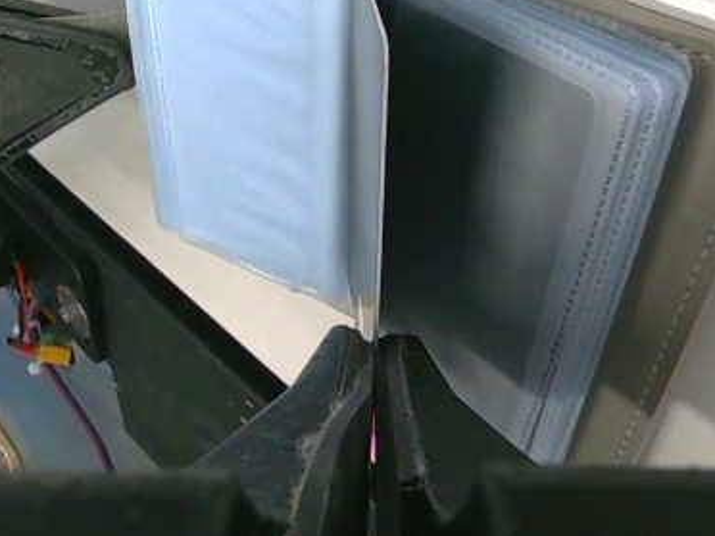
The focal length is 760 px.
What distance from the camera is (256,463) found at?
80 mm

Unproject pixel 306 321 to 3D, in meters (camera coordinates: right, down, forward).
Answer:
(-0.015, 0.016, 0.232)

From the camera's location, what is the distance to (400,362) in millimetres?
119

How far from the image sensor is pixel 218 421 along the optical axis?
12.75 inches

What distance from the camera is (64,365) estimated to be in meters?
0.478

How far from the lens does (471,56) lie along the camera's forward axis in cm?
13.3

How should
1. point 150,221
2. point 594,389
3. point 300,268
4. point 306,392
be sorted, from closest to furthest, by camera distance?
1. point 306,392
2. point 594,389
3. point 300,268
4. point 150,221

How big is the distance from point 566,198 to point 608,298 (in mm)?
20

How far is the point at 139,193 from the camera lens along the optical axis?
0.285 m

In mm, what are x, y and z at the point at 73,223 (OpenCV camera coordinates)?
(-129, -20, 349)

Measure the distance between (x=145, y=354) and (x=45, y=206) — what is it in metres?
0.087

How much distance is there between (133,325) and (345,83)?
23.4cm

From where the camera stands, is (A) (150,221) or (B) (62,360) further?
(B) (62,360)

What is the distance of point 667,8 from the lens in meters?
0.110

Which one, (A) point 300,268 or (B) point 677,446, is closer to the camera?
(B) point 677,446

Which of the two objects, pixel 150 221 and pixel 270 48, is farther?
pixel 150 221

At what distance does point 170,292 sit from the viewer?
315mm

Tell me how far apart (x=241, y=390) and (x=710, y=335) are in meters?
0.200

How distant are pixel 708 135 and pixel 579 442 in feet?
0.247

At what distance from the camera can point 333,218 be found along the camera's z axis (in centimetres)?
16.7

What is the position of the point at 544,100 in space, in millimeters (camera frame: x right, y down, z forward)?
(31, -28, 124)

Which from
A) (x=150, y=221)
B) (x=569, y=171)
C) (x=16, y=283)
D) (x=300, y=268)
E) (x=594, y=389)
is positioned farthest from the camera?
(x=16, y=283)

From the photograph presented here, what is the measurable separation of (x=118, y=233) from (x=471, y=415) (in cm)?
27.3
